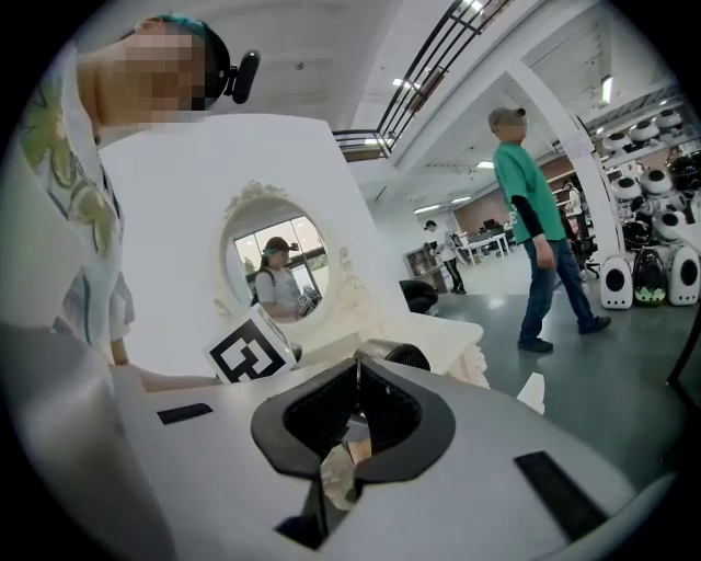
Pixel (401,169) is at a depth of 2.43 meters.
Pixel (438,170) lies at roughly 2.65 meters from the camera.
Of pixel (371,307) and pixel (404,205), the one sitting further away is pixel (404,205).
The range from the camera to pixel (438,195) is 4.16 meters.
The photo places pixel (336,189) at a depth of 0.74 meters.
